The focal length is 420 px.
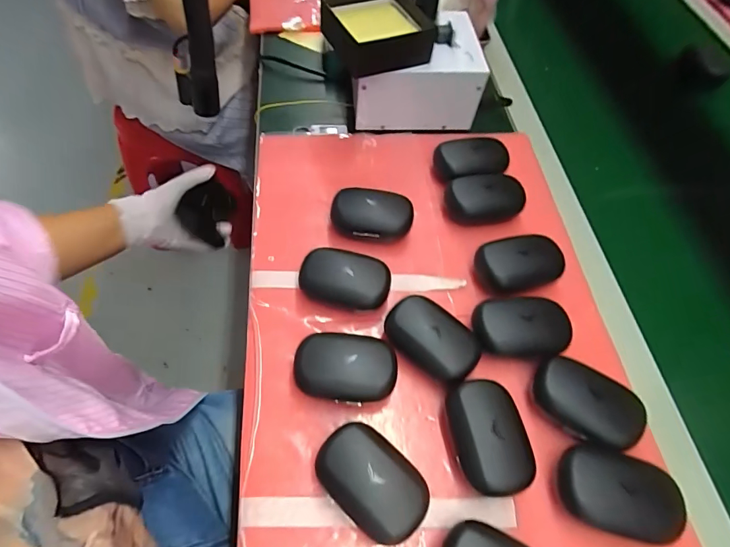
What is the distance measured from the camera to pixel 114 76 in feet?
2.892

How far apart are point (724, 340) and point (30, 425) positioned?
1637 mm

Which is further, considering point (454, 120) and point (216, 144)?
point (216, 144)

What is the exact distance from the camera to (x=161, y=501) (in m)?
0.364

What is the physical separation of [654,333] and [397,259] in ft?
4.380

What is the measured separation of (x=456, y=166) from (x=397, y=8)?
217mm

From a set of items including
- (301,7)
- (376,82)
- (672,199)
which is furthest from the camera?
(672,199)

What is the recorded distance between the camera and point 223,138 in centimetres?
98.1

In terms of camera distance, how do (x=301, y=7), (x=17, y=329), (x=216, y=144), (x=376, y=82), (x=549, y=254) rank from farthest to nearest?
(x=216, y=144)
(x=301, y=7)
(x=376, y=82)
(x=549, y=254)
(x=17, y=329)

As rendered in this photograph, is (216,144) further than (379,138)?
Yes

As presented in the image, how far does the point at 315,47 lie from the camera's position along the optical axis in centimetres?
68.6

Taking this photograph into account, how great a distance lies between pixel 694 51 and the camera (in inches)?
36.62

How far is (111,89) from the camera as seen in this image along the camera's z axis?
0.915 m

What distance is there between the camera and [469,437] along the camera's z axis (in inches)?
12.93

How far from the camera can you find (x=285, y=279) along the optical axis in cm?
42.5

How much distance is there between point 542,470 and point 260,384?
0.247m

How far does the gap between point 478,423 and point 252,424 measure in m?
0.188

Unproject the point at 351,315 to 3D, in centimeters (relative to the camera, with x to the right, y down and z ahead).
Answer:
(-1.3, 4.0, 40.5)

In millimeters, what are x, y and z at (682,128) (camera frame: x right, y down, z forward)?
(764, -349, 1062)

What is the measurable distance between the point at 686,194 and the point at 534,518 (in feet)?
3.761

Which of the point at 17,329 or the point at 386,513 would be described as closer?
the point at 17,329

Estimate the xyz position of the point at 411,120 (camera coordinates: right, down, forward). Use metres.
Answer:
(0.059, -0.198, 0.553)

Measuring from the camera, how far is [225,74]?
35.97 inches
